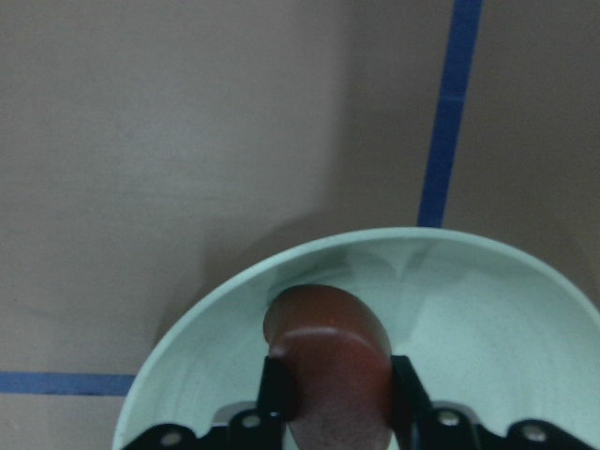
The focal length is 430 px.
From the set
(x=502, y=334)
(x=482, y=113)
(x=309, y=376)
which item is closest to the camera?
(x=309, y=376)

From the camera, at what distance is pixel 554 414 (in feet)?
0.603

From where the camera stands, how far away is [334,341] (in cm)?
13.2

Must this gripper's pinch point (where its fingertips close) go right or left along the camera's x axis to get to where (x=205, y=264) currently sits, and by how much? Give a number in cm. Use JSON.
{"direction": "left", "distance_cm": 4.8}

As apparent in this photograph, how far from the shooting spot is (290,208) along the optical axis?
0.158 metres

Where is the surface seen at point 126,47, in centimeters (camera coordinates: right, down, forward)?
(-5.7, -5.7, 14.0)

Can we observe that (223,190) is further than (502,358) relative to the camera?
No

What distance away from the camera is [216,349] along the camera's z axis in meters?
0.163

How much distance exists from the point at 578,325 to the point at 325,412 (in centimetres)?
10.0

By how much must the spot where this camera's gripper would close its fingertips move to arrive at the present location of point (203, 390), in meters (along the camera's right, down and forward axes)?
(-0.051, 0.007, 0.009)

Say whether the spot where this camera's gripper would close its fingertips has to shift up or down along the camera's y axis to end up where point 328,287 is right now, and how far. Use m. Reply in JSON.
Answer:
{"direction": "up", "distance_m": 0.035}

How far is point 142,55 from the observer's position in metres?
0.141

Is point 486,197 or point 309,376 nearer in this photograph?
point 309,376

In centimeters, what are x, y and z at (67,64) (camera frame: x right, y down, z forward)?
(-7.6, -5.2, 13.9)

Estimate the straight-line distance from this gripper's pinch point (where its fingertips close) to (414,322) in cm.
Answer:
4.0

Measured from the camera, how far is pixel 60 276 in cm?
15.8

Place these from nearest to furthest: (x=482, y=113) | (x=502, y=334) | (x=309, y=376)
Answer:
(x=309, y=376), (x=482, y=113), (x=502, y=334)

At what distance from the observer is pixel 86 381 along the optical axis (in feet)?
0.561

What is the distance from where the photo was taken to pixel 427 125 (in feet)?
0.509

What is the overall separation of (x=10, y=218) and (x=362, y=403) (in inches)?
5.33

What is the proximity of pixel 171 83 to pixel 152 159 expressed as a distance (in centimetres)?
2.6

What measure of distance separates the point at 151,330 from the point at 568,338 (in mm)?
161

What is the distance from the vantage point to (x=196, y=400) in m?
0.171

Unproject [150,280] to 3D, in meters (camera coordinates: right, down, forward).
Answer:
(-0.057, 0.021, 0.162)

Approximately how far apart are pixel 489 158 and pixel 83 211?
14.8 cm

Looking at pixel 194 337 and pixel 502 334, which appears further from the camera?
pixel 502 334

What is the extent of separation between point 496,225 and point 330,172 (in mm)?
69
